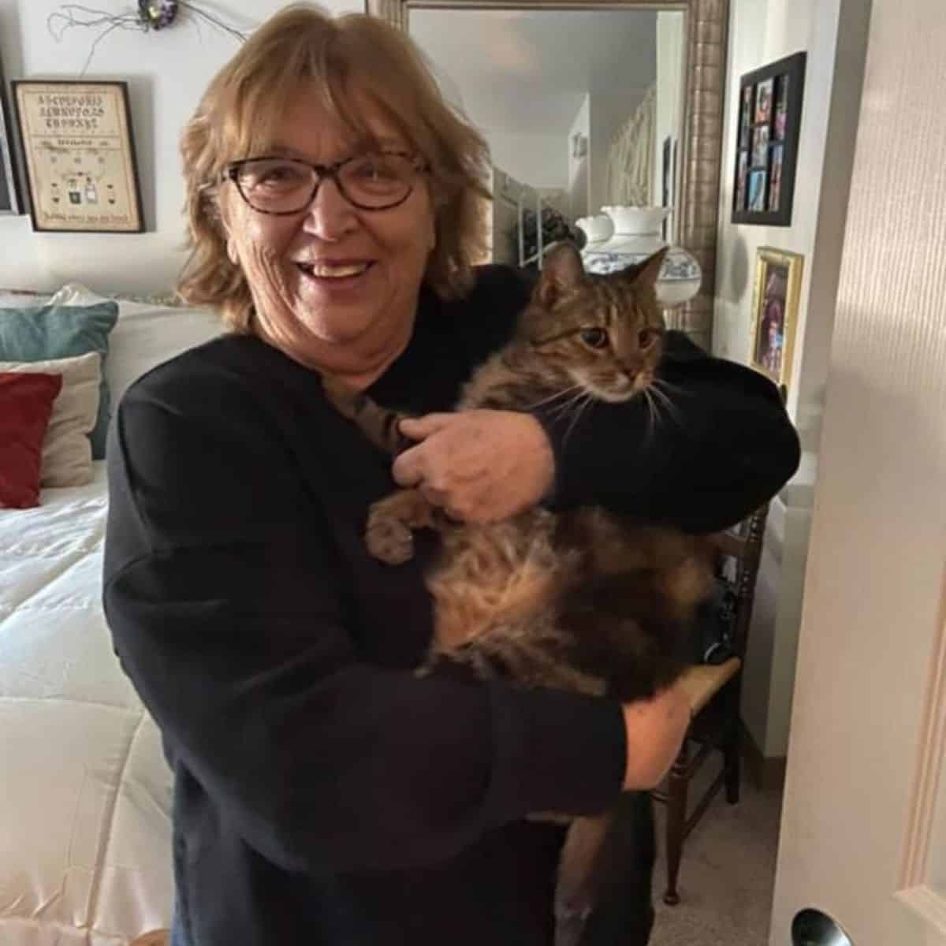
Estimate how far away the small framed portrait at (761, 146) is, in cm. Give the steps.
Opposite edges: (762, 125), (759, 167)
True size ≈ 10.6 cm
Size in pixels = √((762 - 759)² + (167 - 125)²) = 42 px
Focal length ≈ 960 px
Depth = focal length · true size / size in pixels = 960 · 10.6 / 42 = 242.3 cm
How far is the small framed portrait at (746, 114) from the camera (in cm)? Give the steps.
Opposite edges: (747, 85), (743, 144)
True size ≈ 15.2 cm
Size in pixels = √((747 - 743)² + (144 - 85)²) = 59 px
Depth = focal length · true size / size in pixels = 960 · 15.2 / 59 = 247.3 cm
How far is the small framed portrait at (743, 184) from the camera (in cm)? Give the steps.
Opposite edges: (744, 150), (740, 211)
True size ≈ 16.0 cm
Size in pixels = √((744 - 740)² + (211 - 150)²) = 61 px
Depth = focal length · true size / size in pixels = 960 · 16.0 / 61 = 251.8 cm
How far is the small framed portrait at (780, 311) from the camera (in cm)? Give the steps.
Opposite edges: (788, 251), (779, 388)
True size ≈ 32.9 cm
Size in pixels = √((788 - 779)² + (388 - 251)²) = 137 px
Depth = focal length · true size / size in pixels = 960 · 32.9 / 137 = 230.5 cm
